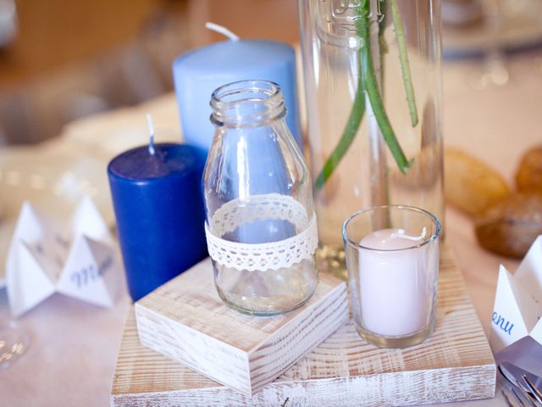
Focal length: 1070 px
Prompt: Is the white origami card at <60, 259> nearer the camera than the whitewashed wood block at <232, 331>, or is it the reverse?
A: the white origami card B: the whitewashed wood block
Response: B

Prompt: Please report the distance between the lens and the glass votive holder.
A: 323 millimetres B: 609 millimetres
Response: B

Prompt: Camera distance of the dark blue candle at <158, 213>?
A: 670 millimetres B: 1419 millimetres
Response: A

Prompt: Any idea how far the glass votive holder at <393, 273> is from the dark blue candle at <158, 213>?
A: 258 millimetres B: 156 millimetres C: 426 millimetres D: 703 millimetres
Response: B

